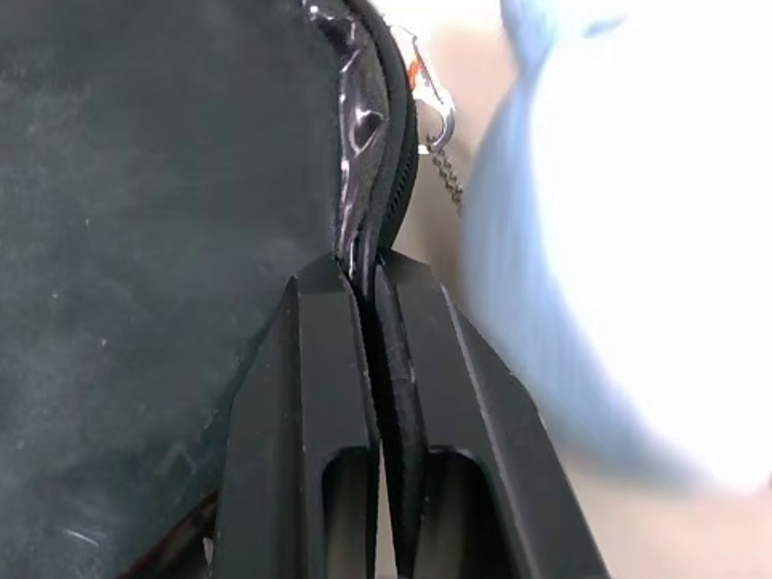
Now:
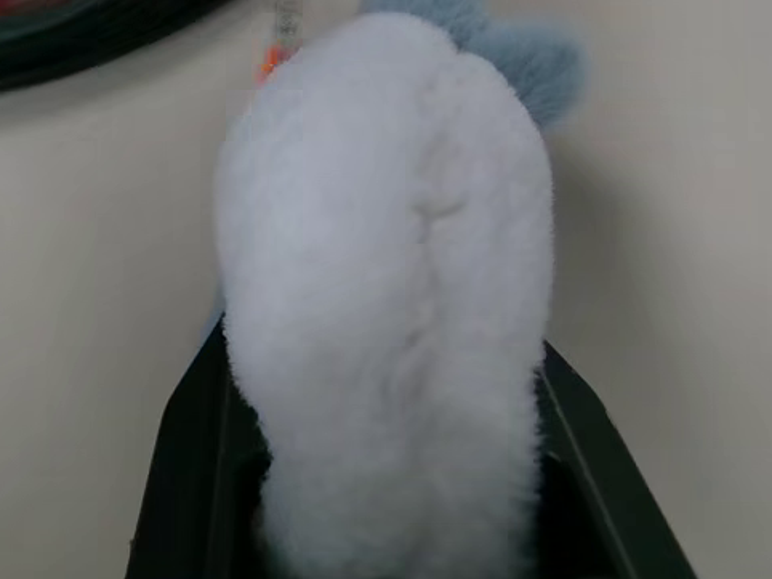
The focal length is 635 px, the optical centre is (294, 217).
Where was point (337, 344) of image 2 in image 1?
out of view
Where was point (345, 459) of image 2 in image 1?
out of view
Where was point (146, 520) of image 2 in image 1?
on the gripper
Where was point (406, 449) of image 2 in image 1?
out of view
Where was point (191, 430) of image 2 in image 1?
on the gripper
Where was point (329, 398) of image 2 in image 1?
out of view
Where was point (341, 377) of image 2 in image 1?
out of view
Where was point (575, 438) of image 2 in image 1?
on the gripper
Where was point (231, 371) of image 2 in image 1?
on the gripper
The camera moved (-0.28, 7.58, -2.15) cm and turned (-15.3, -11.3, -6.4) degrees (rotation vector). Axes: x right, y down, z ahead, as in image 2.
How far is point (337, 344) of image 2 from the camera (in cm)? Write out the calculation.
In image 1: out of view, so can't triangulate
Depth by eye: about 5.7 cm
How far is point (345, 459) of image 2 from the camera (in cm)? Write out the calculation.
In image 1: out of view, so can't triangulate
Depth by eye: about 5.7 cm
